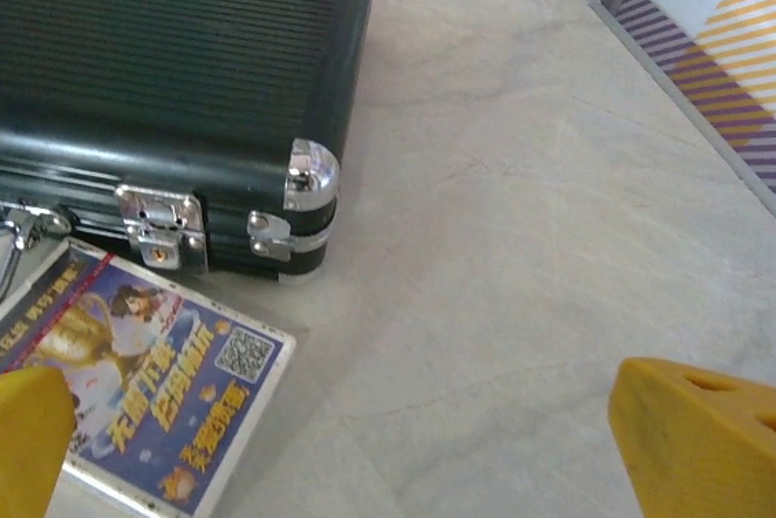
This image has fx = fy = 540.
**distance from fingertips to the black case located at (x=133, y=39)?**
approximately 0.148m

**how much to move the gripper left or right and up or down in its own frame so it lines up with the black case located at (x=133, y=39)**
0.072m left and 0.037m up

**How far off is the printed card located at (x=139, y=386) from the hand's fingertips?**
approximately 0.087m

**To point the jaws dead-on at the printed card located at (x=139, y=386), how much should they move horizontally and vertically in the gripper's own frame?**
0.057m left and 0.047m down

